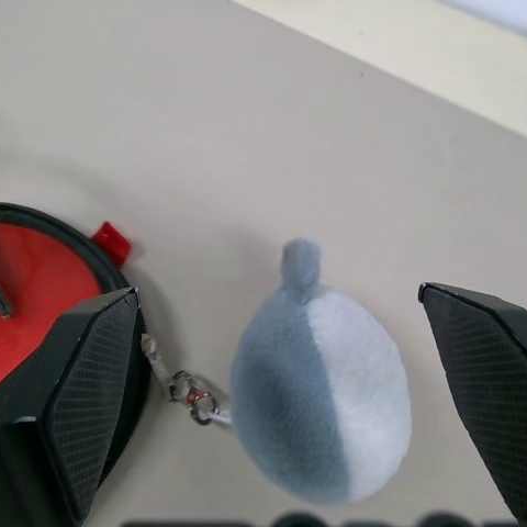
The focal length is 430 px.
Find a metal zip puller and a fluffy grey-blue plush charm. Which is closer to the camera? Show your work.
Metal zip puller: at (180, 389), depth ~ 19.4 cm
Fluffy grey-blue plush charm: at (339, 397), depth ~ 14.0 cm
Compare the depths: 14.0 < 19.4
Closer to the camera: fluffy grey-blue plush charm
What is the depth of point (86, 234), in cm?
24.5
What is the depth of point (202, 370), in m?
0.199
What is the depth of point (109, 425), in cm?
8.4
